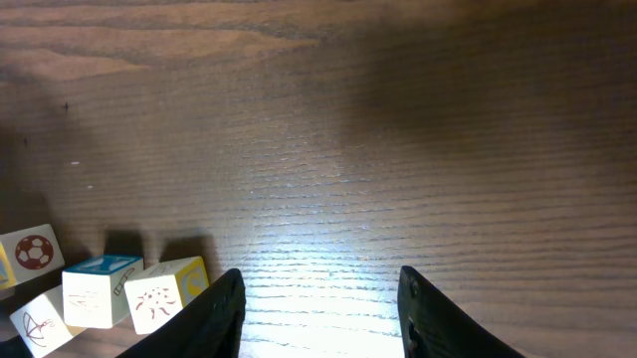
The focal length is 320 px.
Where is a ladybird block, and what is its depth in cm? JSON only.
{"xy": [32, 258], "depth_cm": 19.2}
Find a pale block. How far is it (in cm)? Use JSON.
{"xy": [96, 303], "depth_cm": 17.5}
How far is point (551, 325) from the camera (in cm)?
16.9
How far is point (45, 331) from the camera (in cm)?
18.6
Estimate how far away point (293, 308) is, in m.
0.190
